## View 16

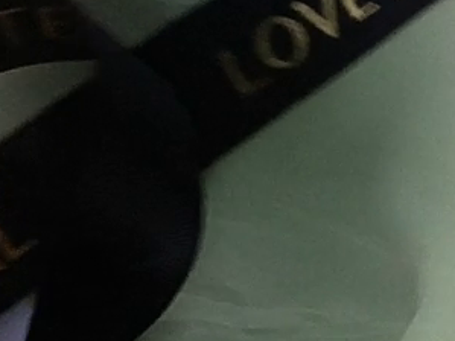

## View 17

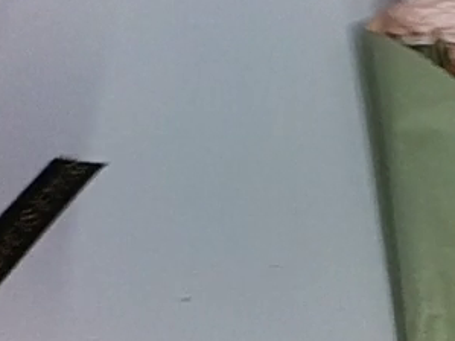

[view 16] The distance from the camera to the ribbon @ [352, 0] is ten centimetres.
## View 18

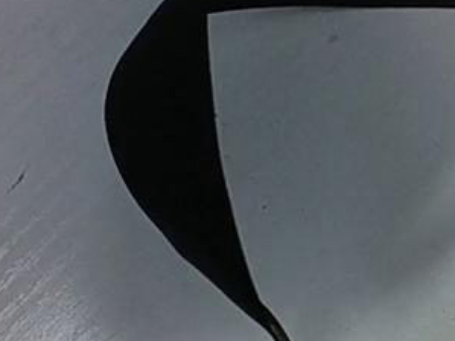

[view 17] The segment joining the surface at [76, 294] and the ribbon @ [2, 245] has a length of five centimetres.
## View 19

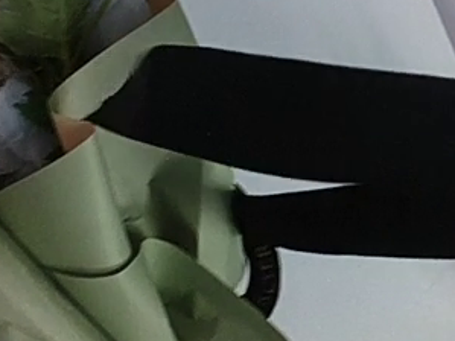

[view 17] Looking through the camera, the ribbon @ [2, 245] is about twenty-eight centimetres away.
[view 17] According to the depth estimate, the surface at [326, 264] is thirty-five centimetres from the camera.
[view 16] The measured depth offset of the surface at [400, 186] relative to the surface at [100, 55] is two centimetres.
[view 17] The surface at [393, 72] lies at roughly thirty-six centimetres from the camera.
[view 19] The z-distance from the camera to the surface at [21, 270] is nineteen centimetres.
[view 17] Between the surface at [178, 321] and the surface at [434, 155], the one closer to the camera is the surface at [178, 321].
